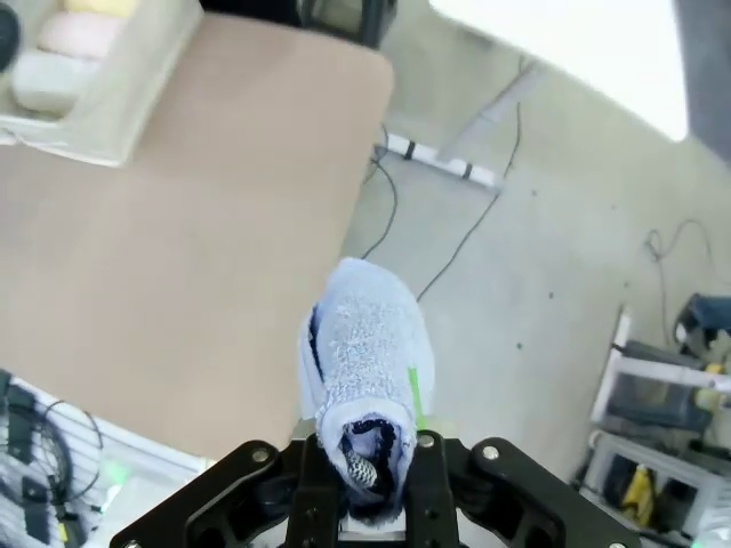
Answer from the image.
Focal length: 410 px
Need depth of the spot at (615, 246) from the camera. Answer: In camera coordinates, the spot at (615, 246) has a depth of 160.4 centimeters.
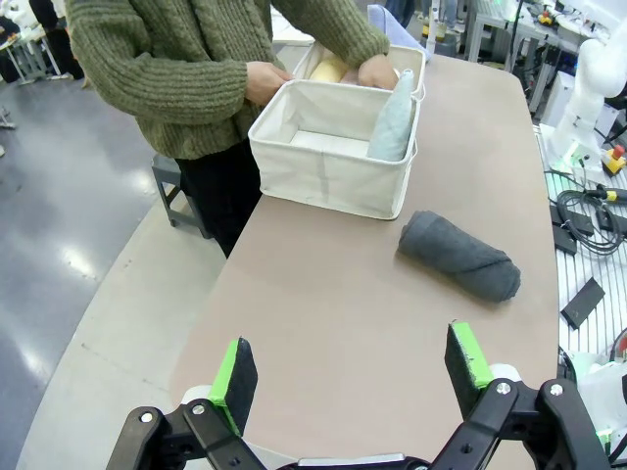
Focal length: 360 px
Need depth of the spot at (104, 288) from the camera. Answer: In camera coordinates, the spot at (104, 288) has a depth of 158.1 centimeters.
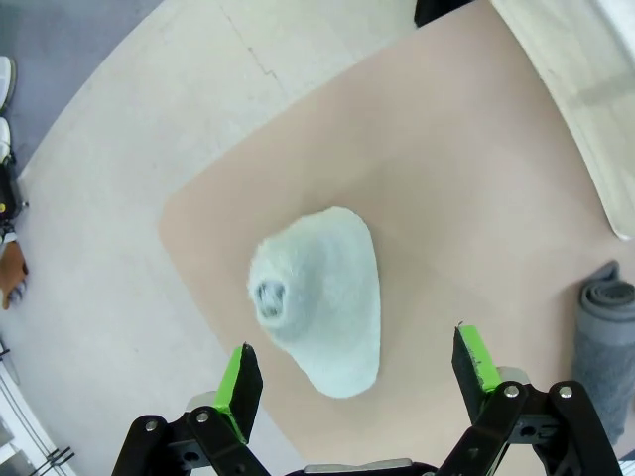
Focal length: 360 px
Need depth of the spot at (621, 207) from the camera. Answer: In camera coordinates, the spot at (621, 207) has a depth of 23.8 centimeters.
